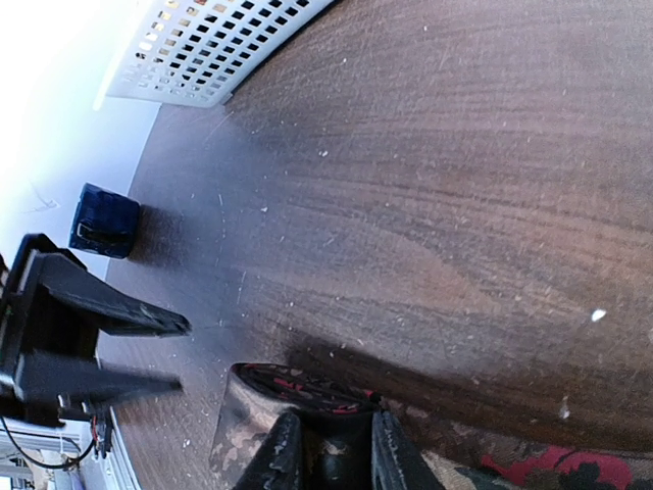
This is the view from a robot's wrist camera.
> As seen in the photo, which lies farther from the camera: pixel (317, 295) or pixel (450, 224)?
Pixel (317, 295)
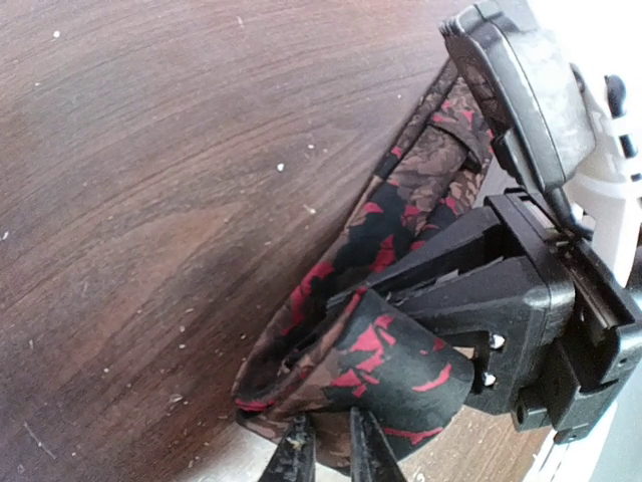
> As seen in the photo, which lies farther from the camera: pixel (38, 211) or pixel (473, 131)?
Pixel (473, 131)
